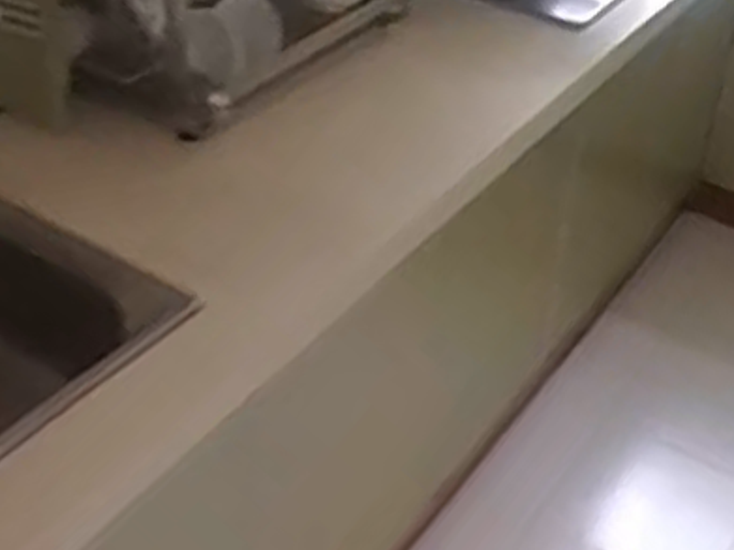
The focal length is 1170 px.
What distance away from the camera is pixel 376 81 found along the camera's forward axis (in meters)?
1.497

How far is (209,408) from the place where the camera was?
1.095 metres

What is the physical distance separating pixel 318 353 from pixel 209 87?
0.365m

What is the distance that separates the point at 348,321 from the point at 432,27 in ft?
1.750

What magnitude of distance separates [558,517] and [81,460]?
3.992ft

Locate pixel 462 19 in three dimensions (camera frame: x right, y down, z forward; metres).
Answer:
(0.137, -0.366, 1.655)

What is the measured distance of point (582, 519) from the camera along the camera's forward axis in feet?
6.811

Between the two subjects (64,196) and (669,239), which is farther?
(669,239)

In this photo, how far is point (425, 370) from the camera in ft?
4.815

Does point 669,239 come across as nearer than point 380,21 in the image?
No

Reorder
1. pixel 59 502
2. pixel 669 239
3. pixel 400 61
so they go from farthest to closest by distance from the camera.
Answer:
pixel 669 239
pixel 400 61
pixel 59 502

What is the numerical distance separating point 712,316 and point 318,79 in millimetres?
1489

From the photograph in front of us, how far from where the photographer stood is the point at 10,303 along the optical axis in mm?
1325

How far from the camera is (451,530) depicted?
6.266ft

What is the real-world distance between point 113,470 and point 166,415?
67 mm

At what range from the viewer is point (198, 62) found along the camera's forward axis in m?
1.405

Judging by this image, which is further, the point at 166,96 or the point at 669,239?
the point at 669,239

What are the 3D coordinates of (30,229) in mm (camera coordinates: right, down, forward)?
(-376, -52, 1335)

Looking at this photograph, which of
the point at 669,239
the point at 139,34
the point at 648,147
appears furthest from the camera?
the point at 669,239

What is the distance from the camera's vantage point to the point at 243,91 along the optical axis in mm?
1425

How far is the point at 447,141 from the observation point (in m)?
1.432

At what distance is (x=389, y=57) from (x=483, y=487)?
820mm

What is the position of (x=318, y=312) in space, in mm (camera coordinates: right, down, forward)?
(-50, 38, 1213)
